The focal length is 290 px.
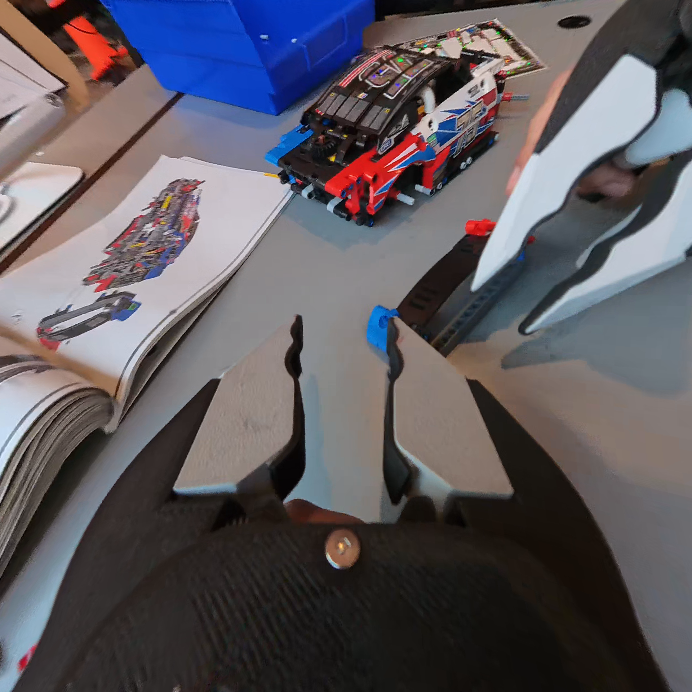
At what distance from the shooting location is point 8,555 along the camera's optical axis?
0.517 feet

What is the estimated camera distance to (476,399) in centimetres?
8.5

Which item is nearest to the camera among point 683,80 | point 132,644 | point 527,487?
point 132,644

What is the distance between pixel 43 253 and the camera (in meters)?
0.305

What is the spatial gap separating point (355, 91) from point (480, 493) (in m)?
0.281

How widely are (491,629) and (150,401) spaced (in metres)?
0.223

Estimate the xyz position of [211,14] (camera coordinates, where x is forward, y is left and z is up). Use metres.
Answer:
(0.297, 0.138, 0.339)

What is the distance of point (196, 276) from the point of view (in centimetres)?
24.1

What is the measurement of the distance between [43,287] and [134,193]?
146 mm

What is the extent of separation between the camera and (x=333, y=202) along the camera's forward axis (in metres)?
0.239

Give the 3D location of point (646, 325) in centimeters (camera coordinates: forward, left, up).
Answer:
(17.2, -17.7, 1.2)

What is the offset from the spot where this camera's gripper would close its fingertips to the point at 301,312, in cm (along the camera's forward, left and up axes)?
(6.4, 3.3, 1.0)

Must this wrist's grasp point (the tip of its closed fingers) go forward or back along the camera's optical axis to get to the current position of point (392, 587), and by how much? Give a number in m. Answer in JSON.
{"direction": "back", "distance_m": 0.107}

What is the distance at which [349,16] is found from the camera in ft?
1.175

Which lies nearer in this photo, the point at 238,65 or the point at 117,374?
the point at 117,374

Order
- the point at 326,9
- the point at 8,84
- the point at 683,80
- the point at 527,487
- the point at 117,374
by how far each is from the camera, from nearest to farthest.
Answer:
1. the point at 527,487
2. the point at 683,80
3. the point at 117,374
4. the point at 8,84
5. the point at 326,9

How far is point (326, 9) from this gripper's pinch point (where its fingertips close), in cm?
52.5

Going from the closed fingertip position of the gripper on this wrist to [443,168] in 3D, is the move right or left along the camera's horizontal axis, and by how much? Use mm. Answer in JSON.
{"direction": "right", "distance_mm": 82}

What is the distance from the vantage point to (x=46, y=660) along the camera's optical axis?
0.041m

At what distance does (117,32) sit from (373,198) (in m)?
2.276

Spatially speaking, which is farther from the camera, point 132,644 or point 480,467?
point 480,467

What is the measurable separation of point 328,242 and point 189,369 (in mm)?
149

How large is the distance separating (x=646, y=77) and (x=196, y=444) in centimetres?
20.3

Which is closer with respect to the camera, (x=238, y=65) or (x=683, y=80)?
(x=683, y=80)

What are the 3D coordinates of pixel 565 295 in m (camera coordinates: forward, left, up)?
(0.137, -0.103, 0.024)

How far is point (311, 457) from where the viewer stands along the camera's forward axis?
0.167m

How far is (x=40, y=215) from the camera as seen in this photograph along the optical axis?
0.342 metres
